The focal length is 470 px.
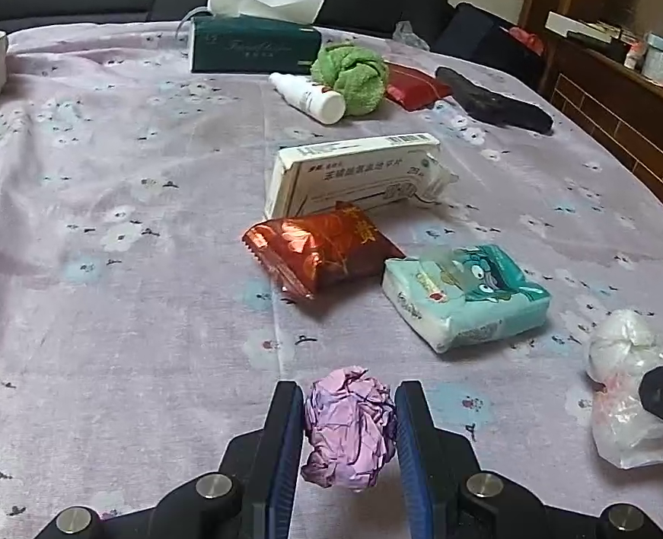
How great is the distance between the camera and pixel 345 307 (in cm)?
22.0

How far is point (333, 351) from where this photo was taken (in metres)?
0.198

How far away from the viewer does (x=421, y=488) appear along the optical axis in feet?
0.258

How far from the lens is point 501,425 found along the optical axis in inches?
7.10

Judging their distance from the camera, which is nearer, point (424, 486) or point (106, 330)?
point (424, 486)

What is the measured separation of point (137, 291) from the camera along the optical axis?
204 mm

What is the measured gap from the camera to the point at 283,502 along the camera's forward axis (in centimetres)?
8.1

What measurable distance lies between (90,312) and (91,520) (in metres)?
0.141

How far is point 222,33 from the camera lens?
44.4 centimetres

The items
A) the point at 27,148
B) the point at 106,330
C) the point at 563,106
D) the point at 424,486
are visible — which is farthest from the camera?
the point at 563,106

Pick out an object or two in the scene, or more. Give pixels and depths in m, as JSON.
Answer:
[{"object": "crumpled pink paper ball", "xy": [349, 425], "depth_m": 0.106}, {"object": "red snack packet", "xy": [322, 247], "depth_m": 0.210}, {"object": "white bottle", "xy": [307, 94], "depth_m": 0.391}, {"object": "plastic bag", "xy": [626, 377], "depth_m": 0.159}, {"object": "green cloth ball", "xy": [352, 68], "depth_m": 0.410}, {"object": "tissue box", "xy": [253, 41], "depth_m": 0.458}]

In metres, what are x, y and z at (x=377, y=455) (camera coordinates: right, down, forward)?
(0.011, 0.044, 0.104)

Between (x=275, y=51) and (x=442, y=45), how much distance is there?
1057mm

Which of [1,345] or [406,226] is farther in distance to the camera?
[406,226]

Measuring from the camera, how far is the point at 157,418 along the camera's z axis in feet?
0.512

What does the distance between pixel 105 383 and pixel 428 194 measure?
8.74 inches

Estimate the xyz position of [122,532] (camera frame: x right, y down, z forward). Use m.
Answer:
(-0.038, 0.046, 0.068)

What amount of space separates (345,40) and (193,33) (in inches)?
10.34
